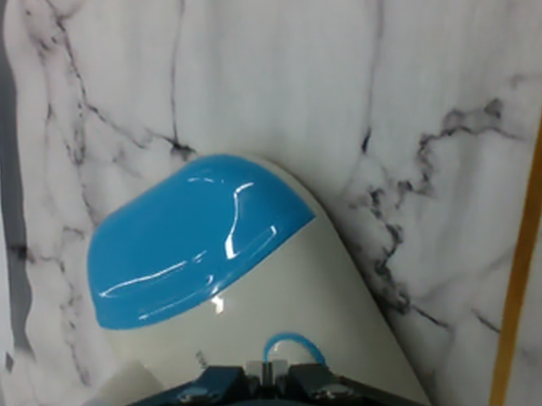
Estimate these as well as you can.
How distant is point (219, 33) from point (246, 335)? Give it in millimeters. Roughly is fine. ~118 millimeters
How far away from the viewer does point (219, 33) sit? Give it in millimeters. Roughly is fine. ~281 millimeters
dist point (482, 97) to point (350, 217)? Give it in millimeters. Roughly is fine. ~73 millimeters
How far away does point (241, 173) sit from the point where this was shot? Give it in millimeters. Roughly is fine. ~277 millimeters
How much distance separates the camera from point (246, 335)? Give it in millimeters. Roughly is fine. ~287 millimeters
